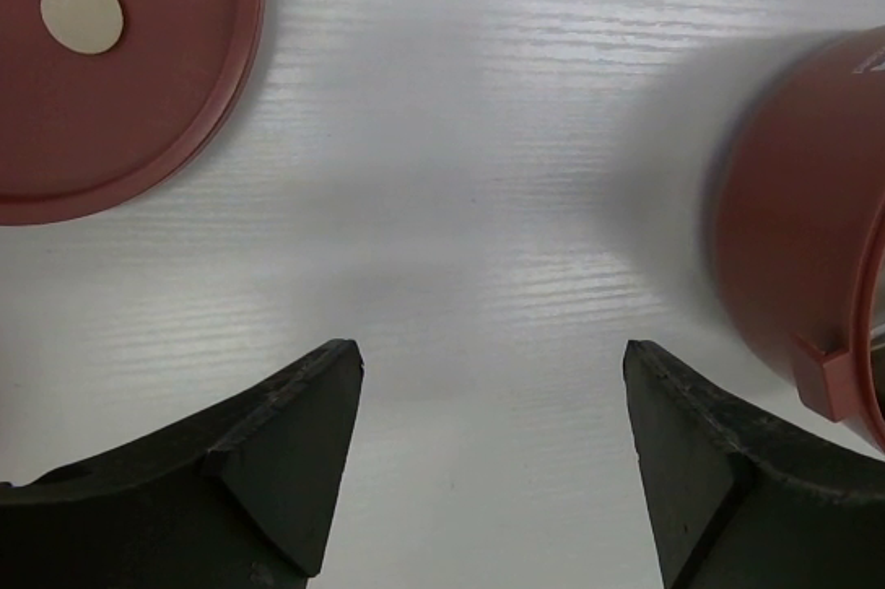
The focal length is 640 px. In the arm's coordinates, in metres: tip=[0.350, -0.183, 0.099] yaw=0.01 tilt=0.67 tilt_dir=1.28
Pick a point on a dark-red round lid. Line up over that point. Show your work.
Dark-red round lid: at (93, 127)
Going straight down, the gripper lands at: (445, 268)
Offset right in the picture ≈ -0.103 m
Offset up in the picture ≈ 0.052 m
Picture right, in the arm's axes = (cos(yaw), sin(yaw)) = (cos(0.01), sin(0.01)) = (1.000, 0.010)
Picture up, in the arm's axes = (-sin(yaw), cos(yaw)) = (-0.010, 1.000)
Move = offset right × picture right + offset up × picture up = -0.103 × (1.000, 0.010) + 0.052 × (-0.010, 1.000) = (-0.104, 0.051) m
New position = tip + move = (0.350, -0.183) + (-0.104, 0.051) = (0.246, -0.132) m
Distance to move = √((-0.104)² + 0.051²) = 0.116 m
Already lined up (within 0.02 m)? 0.116 ≥ 0.02, so no
